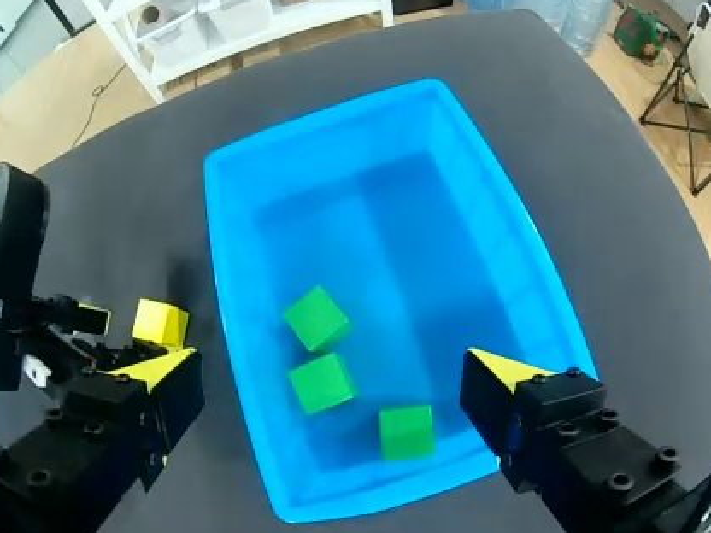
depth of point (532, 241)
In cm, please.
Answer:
approx. 17.4 centimetres
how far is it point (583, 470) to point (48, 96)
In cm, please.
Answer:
approx. 317.1 centimetres
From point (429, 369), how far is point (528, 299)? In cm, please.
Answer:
approx. 7.7 centimetres
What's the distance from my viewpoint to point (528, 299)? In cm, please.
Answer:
approx. 19.2 centimetres
